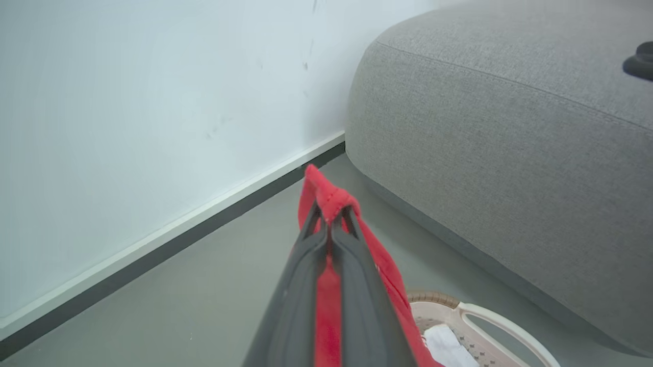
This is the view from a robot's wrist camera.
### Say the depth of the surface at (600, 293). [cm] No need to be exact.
The depth is 26cm.

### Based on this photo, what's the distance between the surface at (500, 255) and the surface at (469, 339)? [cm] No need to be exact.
My estimate is 13cm.

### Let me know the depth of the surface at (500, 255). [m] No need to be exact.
Approximately 0.33m.

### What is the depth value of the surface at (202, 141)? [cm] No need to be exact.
The depth is 40cm.

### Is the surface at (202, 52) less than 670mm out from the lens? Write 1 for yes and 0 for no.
1

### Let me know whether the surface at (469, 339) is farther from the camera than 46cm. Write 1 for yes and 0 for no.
0

